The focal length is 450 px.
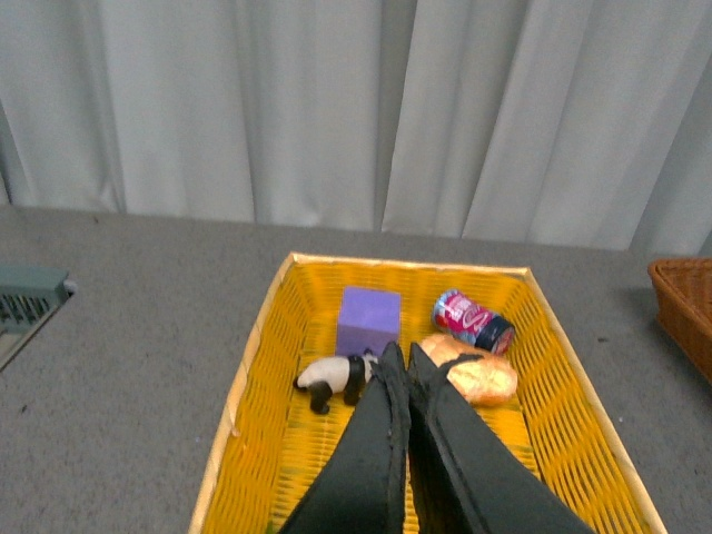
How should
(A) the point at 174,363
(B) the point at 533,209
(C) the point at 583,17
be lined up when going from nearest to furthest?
1. (A) the point at 174,363
2. (C) the point at 583,17
3. (B) the point at 533,209

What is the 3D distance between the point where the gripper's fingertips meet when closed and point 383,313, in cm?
32.8

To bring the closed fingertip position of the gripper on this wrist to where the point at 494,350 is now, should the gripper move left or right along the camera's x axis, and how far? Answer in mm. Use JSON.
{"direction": "right", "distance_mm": 128}

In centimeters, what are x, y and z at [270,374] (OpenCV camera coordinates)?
(-7.6, 9.0, 39.8)

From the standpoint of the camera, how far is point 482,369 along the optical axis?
0.396 meters

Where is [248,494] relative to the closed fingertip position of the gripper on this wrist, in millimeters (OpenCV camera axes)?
(-86, 138, 211)

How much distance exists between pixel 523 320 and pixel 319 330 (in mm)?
222

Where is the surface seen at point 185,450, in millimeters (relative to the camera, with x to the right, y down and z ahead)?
(-145, 150, 375)

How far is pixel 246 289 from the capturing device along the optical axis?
1.838 feet

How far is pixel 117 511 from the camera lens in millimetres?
331

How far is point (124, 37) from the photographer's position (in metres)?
0.557

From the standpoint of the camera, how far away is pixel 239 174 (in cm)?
65.1

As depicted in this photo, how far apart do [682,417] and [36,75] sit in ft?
2.836

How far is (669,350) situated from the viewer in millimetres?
512

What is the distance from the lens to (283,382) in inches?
16.37

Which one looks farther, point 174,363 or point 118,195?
point 118,195

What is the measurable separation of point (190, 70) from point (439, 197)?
1.249ft

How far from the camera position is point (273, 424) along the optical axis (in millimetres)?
375

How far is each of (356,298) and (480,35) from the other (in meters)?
0.361

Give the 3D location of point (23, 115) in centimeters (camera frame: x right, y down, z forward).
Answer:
(-46.3, -22.1, 61.3)

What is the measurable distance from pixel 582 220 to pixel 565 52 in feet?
0.833

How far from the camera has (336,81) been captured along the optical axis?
0.567 m

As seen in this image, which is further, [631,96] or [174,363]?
[631,96]

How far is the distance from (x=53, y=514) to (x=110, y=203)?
500mm

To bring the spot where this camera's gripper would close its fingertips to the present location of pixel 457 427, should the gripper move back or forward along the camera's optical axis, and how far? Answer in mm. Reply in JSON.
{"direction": "back", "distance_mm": 30}

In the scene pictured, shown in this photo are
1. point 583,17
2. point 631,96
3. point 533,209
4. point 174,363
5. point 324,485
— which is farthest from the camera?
point 533,209

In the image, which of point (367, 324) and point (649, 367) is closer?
point (367, 324)
